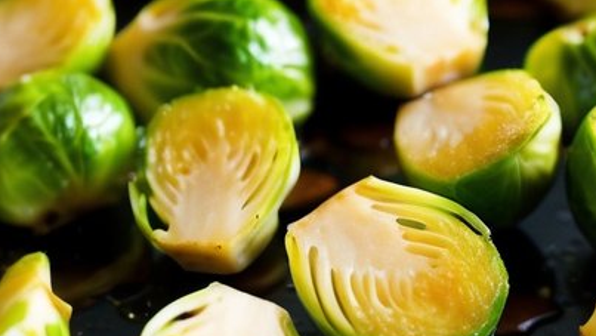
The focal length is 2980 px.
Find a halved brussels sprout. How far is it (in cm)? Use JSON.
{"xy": [398, 277], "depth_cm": 52.2}
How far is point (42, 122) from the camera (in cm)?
55.5
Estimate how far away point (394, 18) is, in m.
0.60
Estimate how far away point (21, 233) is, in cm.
56.1
